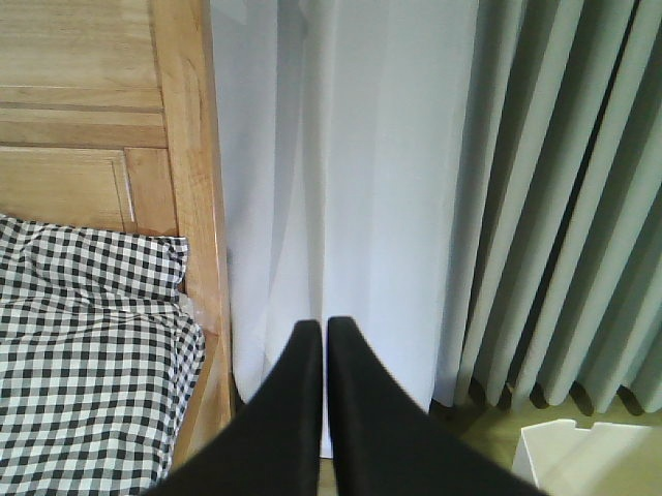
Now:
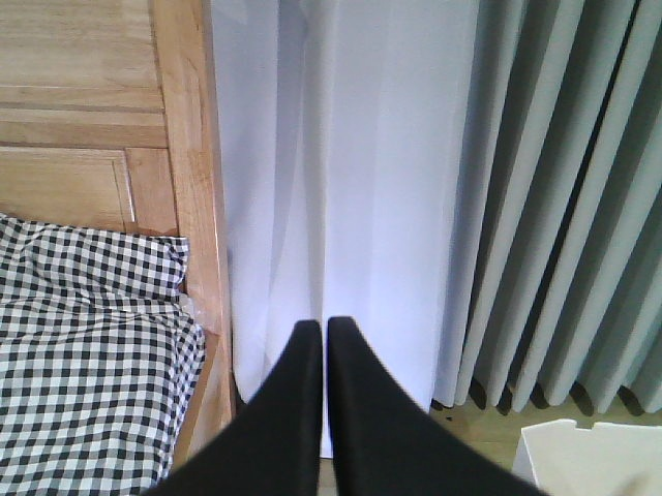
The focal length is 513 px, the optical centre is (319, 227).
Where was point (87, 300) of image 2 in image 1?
[86, 300]
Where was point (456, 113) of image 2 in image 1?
[456, 112]
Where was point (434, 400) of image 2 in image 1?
[434, 400]
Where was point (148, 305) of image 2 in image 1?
[147, 305]
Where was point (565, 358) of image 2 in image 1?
[565, 357]
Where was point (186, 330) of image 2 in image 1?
[186, 330]
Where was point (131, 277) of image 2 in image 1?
[131, 277]
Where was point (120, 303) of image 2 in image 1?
[119, 303]
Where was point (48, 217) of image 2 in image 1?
[47, 217]
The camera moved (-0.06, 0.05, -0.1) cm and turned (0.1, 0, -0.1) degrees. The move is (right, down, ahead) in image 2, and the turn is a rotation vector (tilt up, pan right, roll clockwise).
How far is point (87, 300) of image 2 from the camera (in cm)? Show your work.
Match in image 1: (86, 300)
Lens distortion: small
Corrected for the turn = (86, 300) rotated by (-0.1, 0, 0.1) degrees = (86, 301)
Shift in x = 86 - 87 = -1 px, too small to triangulate
Estimated depth: about 74.8 cm
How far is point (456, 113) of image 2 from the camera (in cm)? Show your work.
Match in image 1: (456, 112)
Lens distortion: small
Corrected for the turn = (456, 112) rotated by (-0.1, 0, 0.1) degrees = (456, 113)
Shift in x = 456 - 456 = 0 px, too small to triangulate
Estimated depth: about 82.0 cm
